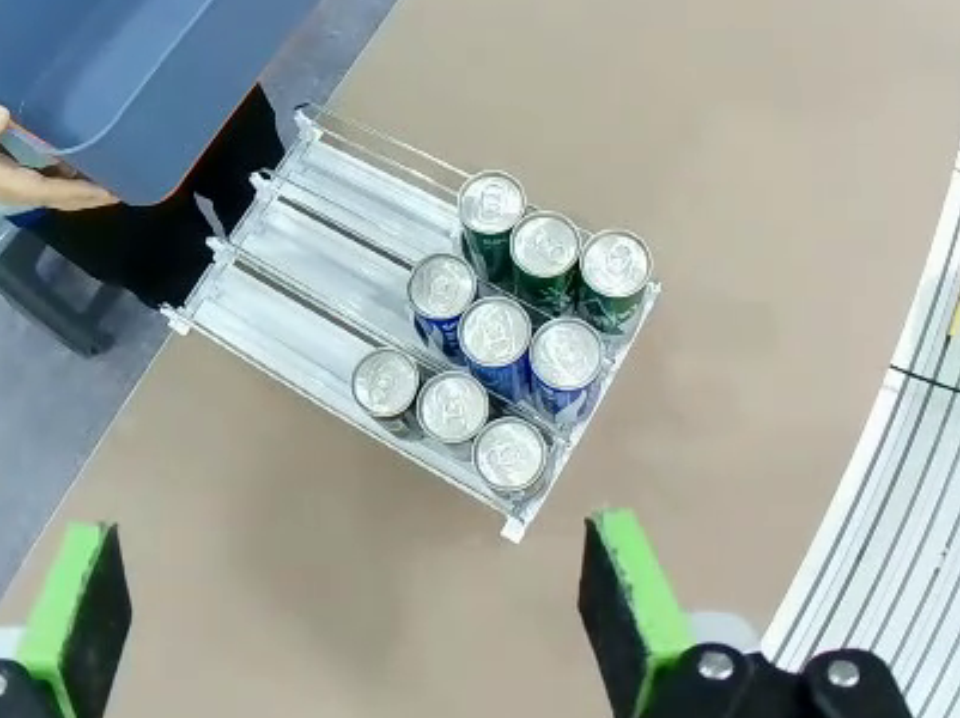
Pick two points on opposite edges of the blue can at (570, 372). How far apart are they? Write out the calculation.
Actual span: about 4.8 cm
Edges: (532, 372), (602, 372)
Span in pixels = 602 - 532 = 70 px
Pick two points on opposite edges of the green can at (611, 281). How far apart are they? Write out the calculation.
Actual span: about 4.6 cm
Edges: (583, 272), (645, 293)
Span in pixels = sqrt((645 - 583)^2 + (293 - 272)^2) = 65 px
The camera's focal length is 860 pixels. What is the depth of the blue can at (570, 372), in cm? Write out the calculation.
Depth = focal length * actual span / span in pixels = 860 * 4.8 / 70 = 59.0 cm
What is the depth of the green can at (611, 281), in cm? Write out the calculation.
Depth = focal length * actual span / span in pixels = 860 * 4.6 / 65 = 60.9 cm
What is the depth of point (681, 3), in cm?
81.4
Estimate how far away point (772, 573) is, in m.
0.615
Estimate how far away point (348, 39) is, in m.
2.050
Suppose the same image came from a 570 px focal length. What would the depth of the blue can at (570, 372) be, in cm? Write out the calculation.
Depth = focal length * actual span / span in pixels = 570 * 4.8 / 70 = 39.1 cm
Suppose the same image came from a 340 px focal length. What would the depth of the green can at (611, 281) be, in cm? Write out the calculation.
Depth = focal length * actual span / span in pixels = 340 * 4.6 / 65 = 24.1 cm
